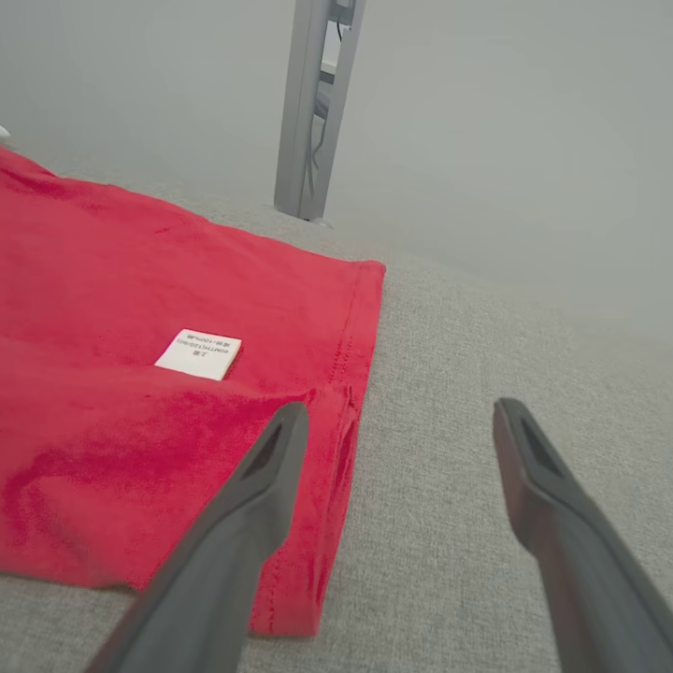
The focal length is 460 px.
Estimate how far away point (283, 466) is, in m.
0.085
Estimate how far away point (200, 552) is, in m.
0.066
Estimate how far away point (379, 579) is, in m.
0.152
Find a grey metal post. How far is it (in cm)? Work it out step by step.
Location: (310, 102)
Edges: (283, 104), (344, 111)
Size in the image = √((344 − 283)² + (111 − 104)²) = 61 px
Real size ≈ 7.4 cm
Distance from the camera = focal length × real size / size in the image = 460 × 7.4 / 61 = 55.8 cm
